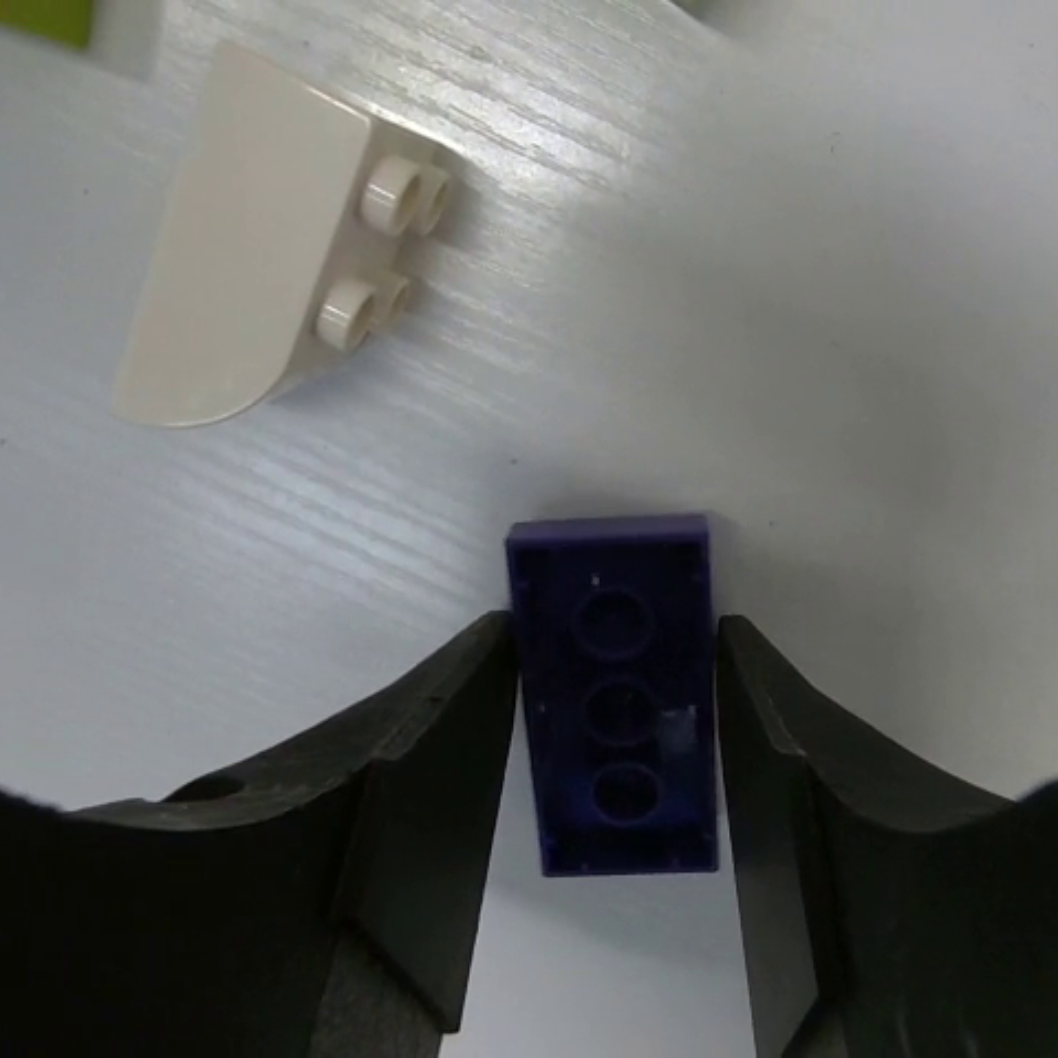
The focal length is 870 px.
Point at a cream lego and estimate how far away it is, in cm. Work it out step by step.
Position in the image: (276, 274)
Endpoints: (248, 406), (344, 101)
Span in the image = √((344 − 248)² + (406 − 101)²) = 320 px
Real span ≈ 3.8 cm
Distance from the camera = focal length × real span ÷ span in the image = 870 × 3.8 ÷ 320 = 10.3 cm
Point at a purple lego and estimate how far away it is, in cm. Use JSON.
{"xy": [613, 695], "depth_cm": 14.1}
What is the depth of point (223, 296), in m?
0.105
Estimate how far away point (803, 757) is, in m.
0.084
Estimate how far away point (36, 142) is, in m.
0.127
